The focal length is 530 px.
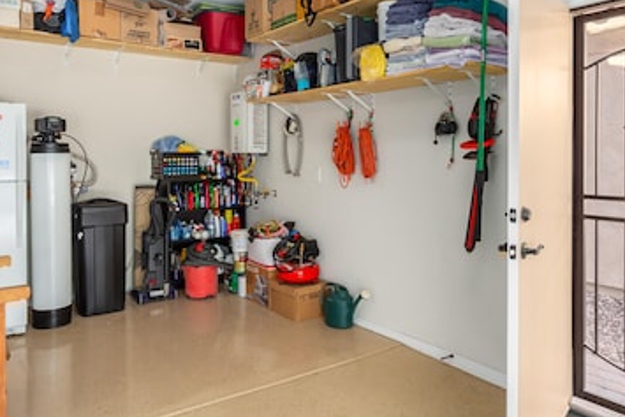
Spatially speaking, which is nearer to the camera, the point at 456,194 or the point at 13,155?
the point at 456,194

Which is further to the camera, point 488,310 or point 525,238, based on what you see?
point 488,310

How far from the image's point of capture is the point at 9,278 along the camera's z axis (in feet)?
12.9

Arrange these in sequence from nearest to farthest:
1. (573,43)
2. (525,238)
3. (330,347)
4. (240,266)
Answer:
(525,238), (573,43), (330,347), (240,266)

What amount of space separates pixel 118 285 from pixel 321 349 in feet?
6.06

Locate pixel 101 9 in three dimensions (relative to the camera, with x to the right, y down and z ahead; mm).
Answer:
(-1638, -1562, 4158)

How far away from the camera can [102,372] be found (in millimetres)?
3313

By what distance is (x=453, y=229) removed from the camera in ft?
10.5

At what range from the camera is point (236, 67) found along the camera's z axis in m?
5.35

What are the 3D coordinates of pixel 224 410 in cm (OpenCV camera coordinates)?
(-43, 100, 281)

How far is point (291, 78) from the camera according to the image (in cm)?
396

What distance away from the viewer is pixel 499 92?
9.21 feet

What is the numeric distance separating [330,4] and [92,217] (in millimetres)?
2467

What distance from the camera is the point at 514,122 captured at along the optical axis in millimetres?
1893

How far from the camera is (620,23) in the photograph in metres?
3.71

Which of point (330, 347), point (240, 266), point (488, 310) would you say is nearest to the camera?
point (488, 310)

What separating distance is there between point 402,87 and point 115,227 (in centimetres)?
254

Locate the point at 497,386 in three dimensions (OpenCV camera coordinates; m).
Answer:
(1.02, 0.97, 2.97)

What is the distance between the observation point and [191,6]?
475 cm

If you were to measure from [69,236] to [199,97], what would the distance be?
5.89 ft

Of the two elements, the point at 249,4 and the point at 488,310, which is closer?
the point at 488,310

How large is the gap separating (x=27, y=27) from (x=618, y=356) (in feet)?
15.3

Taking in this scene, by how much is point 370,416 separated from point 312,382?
1.56 ft
